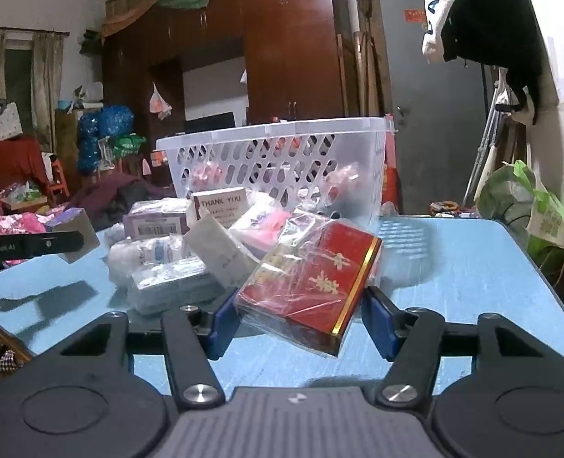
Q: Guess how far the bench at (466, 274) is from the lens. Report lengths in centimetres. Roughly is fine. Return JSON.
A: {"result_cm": 25}
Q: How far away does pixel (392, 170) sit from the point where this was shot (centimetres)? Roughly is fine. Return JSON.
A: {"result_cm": 250}
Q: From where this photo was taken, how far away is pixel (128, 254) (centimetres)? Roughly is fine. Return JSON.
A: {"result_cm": 26}
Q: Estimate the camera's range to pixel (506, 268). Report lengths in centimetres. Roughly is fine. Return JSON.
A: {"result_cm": 25}
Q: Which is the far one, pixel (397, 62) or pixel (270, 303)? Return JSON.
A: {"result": "pixel (397, 62)"}
